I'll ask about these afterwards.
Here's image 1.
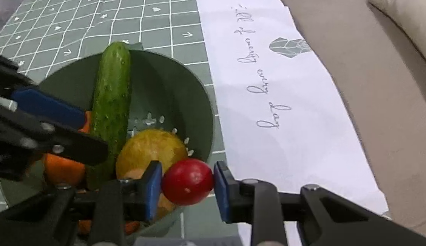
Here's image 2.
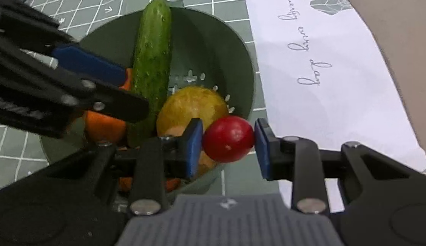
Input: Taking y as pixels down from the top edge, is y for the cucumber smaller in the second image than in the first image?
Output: yes
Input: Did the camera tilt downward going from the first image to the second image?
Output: yes
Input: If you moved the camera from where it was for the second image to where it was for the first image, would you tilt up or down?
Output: up
